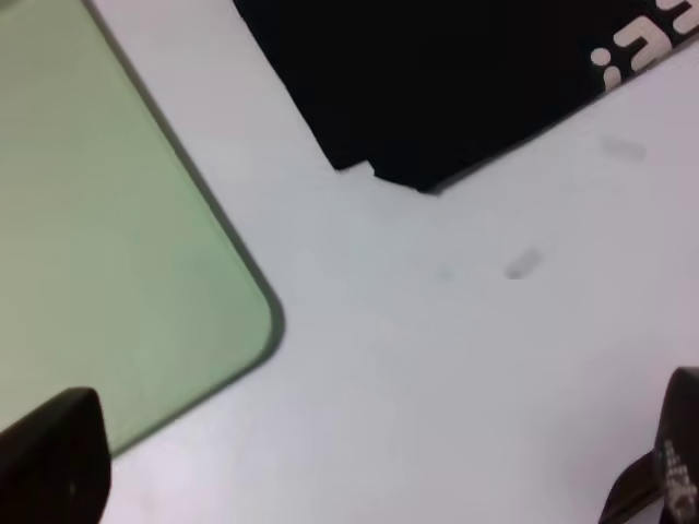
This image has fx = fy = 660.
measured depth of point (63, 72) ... 0.544 m
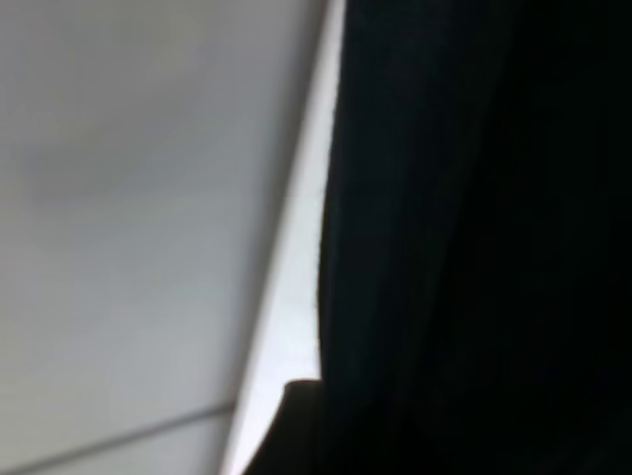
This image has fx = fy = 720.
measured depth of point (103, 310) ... 0.276 m
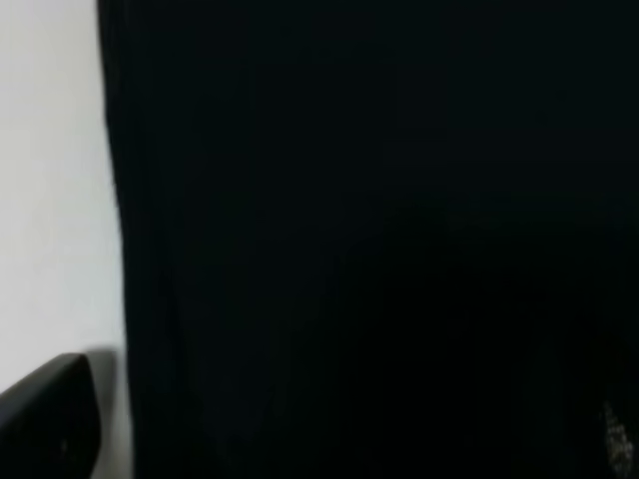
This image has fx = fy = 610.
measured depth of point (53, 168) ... 0.138 m
